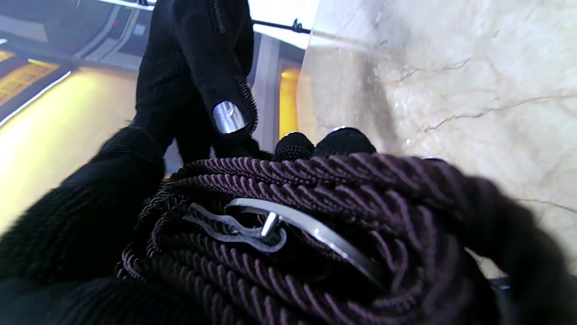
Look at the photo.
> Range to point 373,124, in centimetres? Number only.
31.1
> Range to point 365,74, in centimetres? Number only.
35.0
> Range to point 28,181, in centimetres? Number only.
42.2
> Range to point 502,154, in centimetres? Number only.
15.1
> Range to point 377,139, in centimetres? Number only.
30.0
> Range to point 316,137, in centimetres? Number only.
56.0
